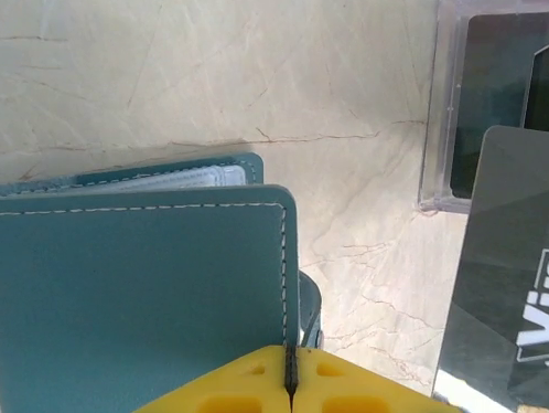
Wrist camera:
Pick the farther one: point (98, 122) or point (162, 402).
Point (98, 122).
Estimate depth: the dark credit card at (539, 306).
10.4 centimeters.
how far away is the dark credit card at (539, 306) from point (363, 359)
12.8 centimeters.
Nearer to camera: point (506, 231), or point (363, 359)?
Point (506, 231).
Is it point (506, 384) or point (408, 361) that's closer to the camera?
Point (506, 384).
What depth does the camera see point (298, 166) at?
16.3 centimeters.
